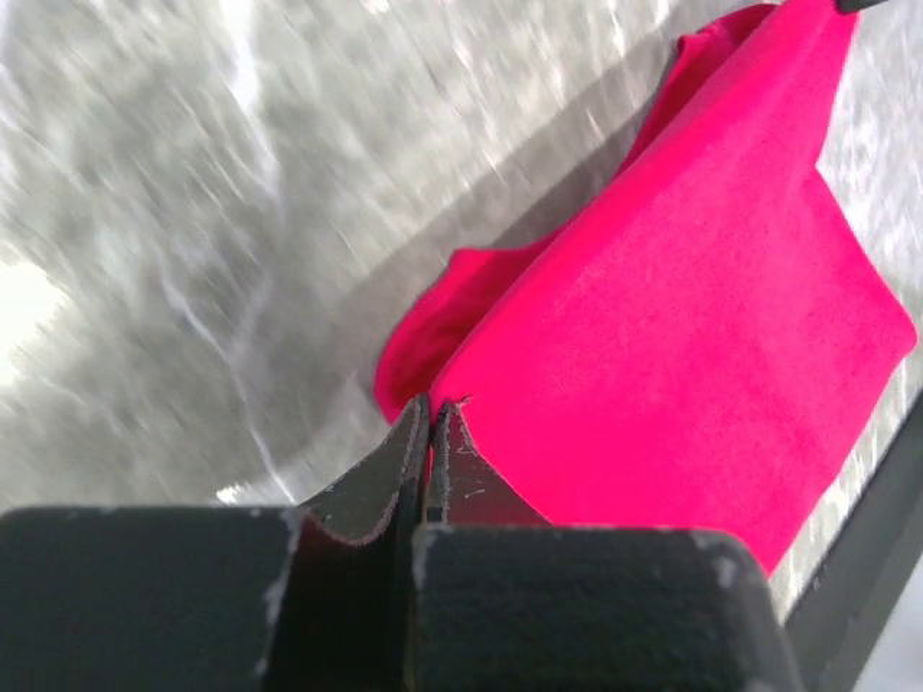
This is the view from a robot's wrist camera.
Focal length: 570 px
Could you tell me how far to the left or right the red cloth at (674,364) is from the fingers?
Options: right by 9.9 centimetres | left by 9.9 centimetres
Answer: right by 9.9 centimetres
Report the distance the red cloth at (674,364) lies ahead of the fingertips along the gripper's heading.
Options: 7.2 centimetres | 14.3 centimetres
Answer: 7.2 centimetres
